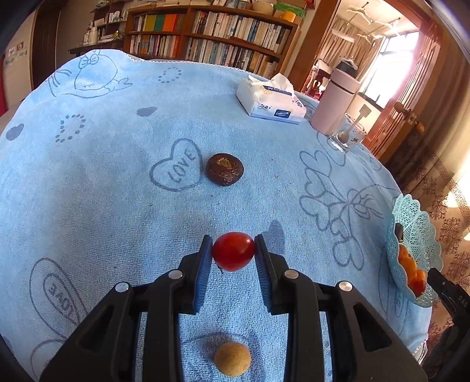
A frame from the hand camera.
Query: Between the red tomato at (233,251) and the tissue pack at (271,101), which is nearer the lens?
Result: the red tomato
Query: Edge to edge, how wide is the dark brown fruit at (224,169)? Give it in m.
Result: approx. 0.038 meters
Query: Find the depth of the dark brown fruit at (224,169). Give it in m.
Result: approx. 0.181 meters
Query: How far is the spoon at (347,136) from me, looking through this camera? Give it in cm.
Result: approx. 33.7 centimeters
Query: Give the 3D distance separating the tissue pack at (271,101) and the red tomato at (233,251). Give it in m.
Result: approx. 0.277 meters
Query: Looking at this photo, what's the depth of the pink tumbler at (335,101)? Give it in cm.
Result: approx. 30.5 centimeters
